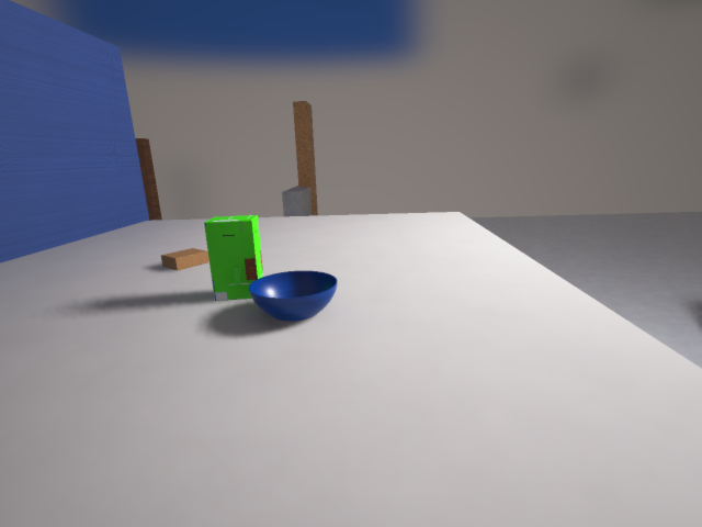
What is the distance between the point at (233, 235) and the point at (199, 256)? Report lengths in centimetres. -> Approximately 20 centimetres.
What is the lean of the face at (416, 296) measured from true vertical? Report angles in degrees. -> Approximately 90°.
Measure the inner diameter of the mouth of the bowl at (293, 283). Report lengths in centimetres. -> Approximately 9 centimetres.
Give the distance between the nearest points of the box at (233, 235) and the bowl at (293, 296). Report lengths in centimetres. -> Approximately 2 centimetres.
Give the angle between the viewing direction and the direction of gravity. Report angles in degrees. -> Approximately 75°.
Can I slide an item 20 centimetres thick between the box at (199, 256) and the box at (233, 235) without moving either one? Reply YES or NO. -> NO.
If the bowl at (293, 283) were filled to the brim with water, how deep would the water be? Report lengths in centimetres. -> Approximately 3 centimetres.
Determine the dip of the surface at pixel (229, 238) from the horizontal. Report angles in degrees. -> Approximately 90°.
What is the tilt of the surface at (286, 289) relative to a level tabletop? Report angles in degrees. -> Approximately 54°.
